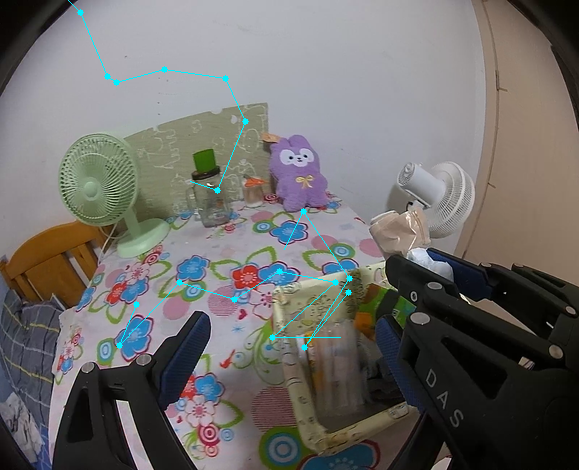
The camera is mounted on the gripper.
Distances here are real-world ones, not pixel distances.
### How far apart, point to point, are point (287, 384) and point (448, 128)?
From point (287, 384) to point (448, 128) it is 106.8 centimetres.

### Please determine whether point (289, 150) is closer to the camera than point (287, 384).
no

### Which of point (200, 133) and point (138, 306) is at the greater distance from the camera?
In this photo, of point (200, 133) and point (138, 306), the more distant one is point (200, 133).

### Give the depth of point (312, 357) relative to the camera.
From the lens, point (312, 357) is about 22.3 centimetres away.

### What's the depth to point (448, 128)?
Along the camera's viewing axis, point (448, 128) is 67.2 centimetres out.

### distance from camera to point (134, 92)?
As far as I can tell, point (134, 92) is 37.1 centimetres from the camera.

